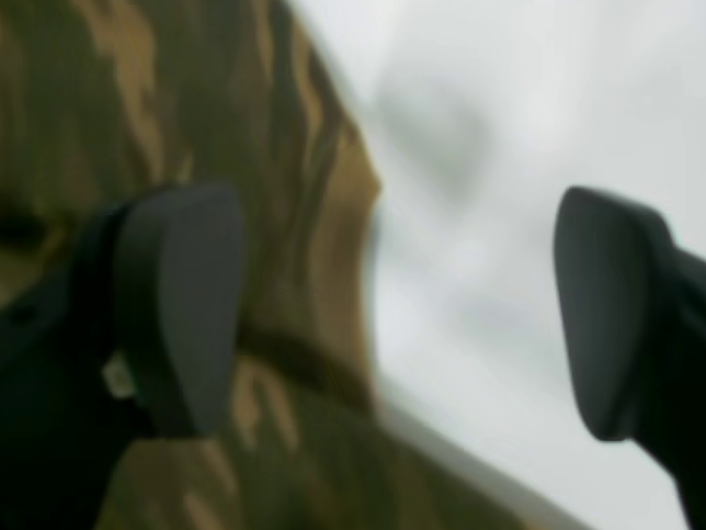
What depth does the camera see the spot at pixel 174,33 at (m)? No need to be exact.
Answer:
0.22m
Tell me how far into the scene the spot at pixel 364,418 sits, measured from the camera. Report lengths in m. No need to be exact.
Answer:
0.22m
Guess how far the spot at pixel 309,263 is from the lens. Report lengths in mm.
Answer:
224mm
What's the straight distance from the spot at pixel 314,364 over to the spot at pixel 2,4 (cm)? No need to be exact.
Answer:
17cm
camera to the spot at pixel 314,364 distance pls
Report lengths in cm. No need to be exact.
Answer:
22cm
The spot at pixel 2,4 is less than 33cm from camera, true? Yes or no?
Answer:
yes
